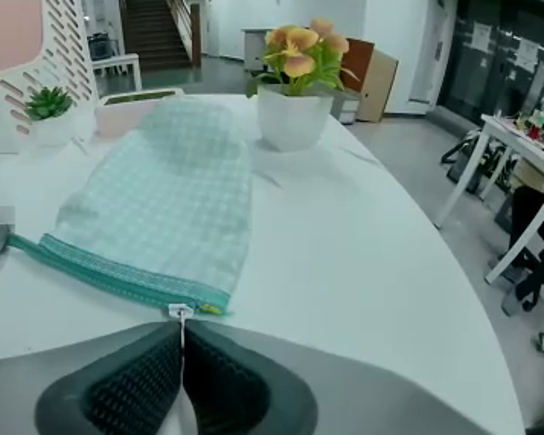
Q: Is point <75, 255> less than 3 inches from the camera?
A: no
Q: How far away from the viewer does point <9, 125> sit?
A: Estimated at 168 millimetres.
